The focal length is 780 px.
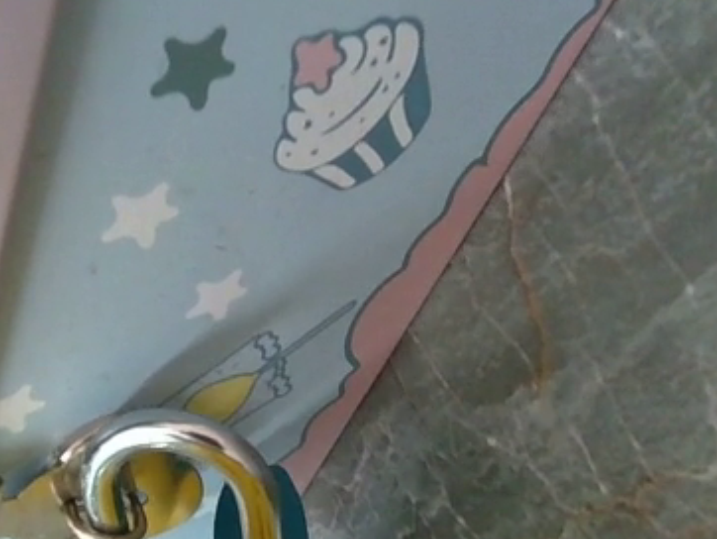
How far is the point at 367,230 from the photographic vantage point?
0.281 ft

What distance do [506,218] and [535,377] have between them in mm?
19

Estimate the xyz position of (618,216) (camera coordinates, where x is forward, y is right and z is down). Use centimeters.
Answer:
(8.6, 2.7, -0.5)

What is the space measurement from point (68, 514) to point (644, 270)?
6.5cm

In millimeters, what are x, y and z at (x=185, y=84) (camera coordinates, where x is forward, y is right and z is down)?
(59, -13, -14)

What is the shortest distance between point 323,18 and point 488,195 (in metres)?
0.040

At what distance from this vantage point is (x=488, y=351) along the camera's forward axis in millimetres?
98

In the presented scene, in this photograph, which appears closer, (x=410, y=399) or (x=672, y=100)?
(x=672, y=100)

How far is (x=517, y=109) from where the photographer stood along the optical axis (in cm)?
8.8

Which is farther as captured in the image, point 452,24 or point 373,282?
point 373,282

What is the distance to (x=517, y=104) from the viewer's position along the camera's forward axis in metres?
0.088

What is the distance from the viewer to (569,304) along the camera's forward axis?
0.296 ft

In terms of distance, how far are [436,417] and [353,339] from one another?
1.6cm

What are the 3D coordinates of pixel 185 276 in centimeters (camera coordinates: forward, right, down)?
(7.2, -1.6, 0.1)

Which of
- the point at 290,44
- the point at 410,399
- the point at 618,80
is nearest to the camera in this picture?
the point at 290,44

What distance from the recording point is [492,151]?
0.298 feet

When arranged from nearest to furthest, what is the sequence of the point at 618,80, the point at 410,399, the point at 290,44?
the point at 290,44 → the point at 618,80 → the point at 410,399

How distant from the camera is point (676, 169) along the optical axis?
8.2cm

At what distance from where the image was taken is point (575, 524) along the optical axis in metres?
0.089

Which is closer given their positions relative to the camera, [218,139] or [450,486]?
[218,139]

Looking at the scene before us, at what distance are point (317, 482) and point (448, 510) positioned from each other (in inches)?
1.04

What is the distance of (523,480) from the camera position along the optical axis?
0.094 m

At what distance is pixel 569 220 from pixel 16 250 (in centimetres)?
5.9
